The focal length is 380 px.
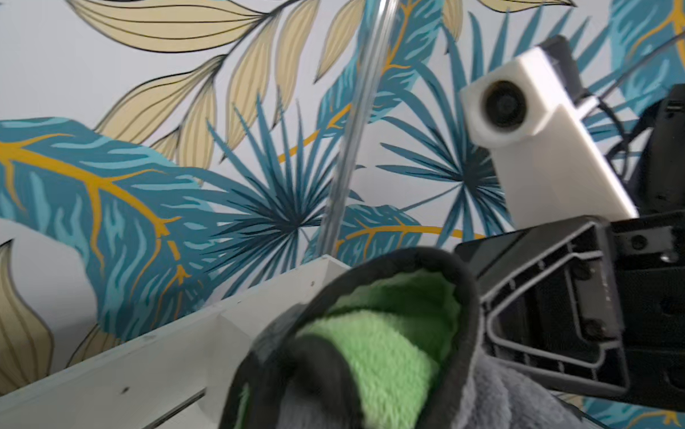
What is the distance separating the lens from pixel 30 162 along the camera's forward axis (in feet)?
1.227

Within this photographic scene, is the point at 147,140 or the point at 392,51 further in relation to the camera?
the point at 392,51

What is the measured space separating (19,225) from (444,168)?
680 millimetres

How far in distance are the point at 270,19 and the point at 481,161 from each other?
43.5cm

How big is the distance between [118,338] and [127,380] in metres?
0.316

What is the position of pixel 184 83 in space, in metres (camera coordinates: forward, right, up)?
(0.500, -0.207, 0.157)

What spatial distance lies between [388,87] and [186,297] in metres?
0.555

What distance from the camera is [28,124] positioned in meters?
0.364

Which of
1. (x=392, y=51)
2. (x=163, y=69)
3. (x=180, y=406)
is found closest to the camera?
(x=180, y=406)

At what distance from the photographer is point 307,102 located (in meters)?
0.725

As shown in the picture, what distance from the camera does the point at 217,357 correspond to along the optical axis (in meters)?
0.347

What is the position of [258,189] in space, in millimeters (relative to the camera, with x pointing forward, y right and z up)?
(695, -154, 40)

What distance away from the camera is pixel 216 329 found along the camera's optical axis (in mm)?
339

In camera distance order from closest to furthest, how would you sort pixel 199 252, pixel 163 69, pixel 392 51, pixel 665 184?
pixel 665 184, pixel 163 69, pixel 199 252, pixel 392 51

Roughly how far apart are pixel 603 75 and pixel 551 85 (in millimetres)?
581

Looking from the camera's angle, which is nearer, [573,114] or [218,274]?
[573,114]

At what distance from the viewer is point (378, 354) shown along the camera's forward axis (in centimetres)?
8.7

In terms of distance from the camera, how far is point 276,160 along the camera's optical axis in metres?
0.710

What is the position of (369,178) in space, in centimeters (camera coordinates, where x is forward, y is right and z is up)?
(87.6, 5.6, 7.2)

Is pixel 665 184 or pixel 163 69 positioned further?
pixel 163 69

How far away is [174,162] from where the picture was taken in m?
0.522

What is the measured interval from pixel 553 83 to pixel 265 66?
51.3 cm

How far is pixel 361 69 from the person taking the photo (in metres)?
0.826
